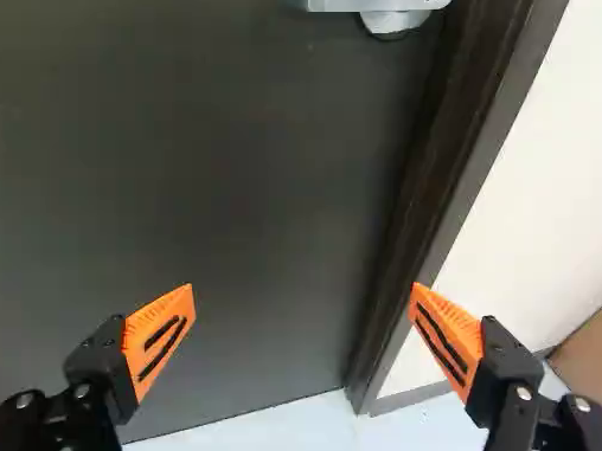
> Taking depth into account, what's the distance between the point at (213,45) and the shut door at (145,121)?
approximately 10.6 cm
> Would you say the point at (386,393) or the shut door at (145,121) is farther from the camera?
the point at (386,393)
> The point at (213,45) is how far from the camera?
approximately 26.9 cm
> For this image, determine the depth of the point at (57,184).
approximately 31.4 cm
> Is it the case that the point at (293,316) lies farther from the camera than the point at (582,18)? Return a boolean.
true
